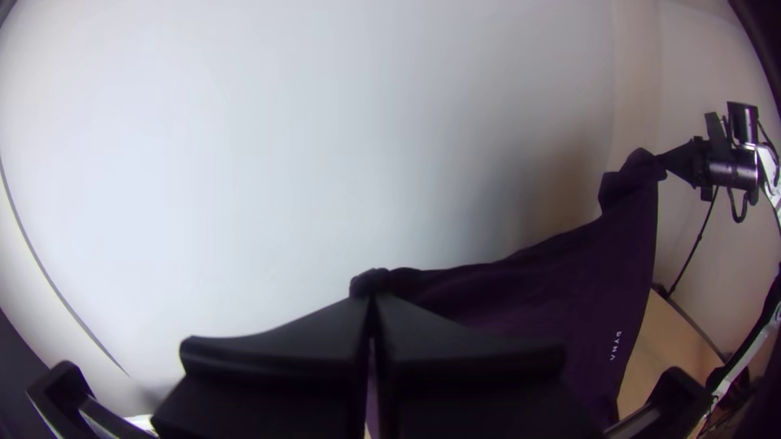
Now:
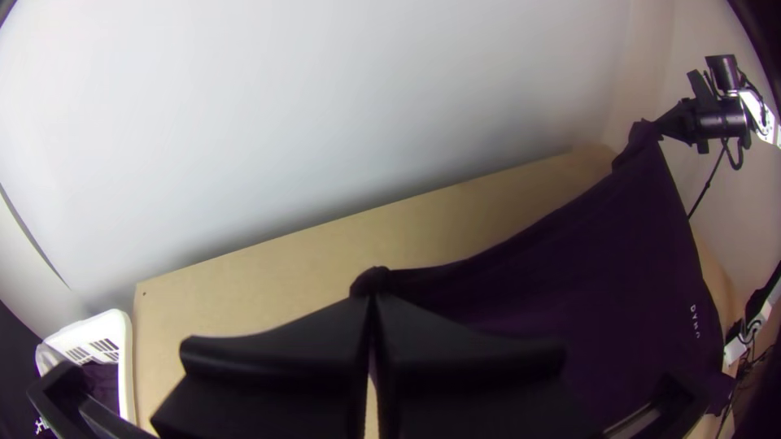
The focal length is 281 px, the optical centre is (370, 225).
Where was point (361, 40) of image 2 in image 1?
[368, 234]
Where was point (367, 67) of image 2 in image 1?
[374, 252]
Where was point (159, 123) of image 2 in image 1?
[224, 294]
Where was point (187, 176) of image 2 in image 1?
[247, 325]
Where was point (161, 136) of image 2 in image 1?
[226, 302]
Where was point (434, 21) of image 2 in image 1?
[423, 205]
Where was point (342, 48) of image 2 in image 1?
[354, 242]
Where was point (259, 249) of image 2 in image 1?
hidden
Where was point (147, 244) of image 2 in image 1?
hidden
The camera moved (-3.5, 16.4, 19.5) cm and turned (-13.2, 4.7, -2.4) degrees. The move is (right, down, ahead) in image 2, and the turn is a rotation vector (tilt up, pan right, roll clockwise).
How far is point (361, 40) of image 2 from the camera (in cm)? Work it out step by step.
In image 1: (368, 234)
Lens distortion: too large to triangulate
Depth: about 35.0 cm
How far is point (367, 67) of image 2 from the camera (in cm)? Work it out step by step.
In image 1: (374, 252)
Lens distortion: too large to triangulate
Depth: about 38.4 cm
